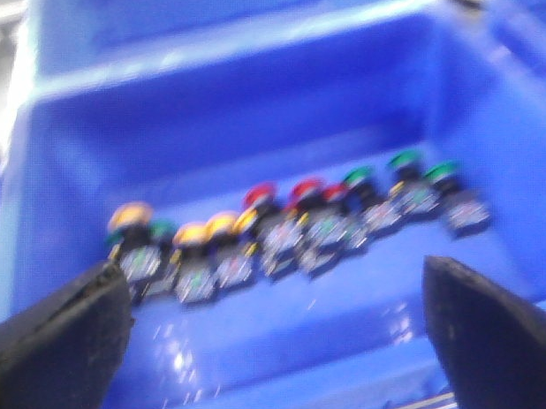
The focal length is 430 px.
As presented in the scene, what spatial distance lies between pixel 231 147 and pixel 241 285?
0.551 feet

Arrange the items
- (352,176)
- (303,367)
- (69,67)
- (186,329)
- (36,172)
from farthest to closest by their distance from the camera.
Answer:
(69,67) > (352,176) > (186,329) > (303,367) > (36,172)

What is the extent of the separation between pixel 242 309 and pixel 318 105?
0.238 m

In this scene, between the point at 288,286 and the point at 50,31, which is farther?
the point at 50,31

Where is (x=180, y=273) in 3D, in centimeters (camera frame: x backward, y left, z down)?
(-41.9, 8.9, 6.6)

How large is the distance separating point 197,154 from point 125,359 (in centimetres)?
22.6

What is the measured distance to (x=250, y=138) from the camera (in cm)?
50.2

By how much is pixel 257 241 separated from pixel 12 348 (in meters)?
0.374

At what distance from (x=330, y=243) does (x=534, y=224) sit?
0.570 ft

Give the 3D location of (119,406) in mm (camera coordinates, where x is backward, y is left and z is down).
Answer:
(-388, 134, 176)

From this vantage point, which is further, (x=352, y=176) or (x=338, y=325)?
(x=352, y=176)

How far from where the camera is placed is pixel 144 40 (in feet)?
2.303

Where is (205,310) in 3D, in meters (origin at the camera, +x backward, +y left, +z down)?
(-0.429, 0.066, 0.104)

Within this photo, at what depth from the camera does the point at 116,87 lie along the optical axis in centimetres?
40.4

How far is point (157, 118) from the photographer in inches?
17.51

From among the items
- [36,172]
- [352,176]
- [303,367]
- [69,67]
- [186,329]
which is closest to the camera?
[36,172]

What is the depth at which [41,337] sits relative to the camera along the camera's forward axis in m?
0.070

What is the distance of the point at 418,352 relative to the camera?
0.239 meters

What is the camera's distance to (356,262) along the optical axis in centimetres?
44.1

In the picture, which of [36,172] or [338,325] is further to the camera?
[338,325]

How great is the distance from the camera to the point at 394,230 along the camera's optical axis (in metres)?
0.447

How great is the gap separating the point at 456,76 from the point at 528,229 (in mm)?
160

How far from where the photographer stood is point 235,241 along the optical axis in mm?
439
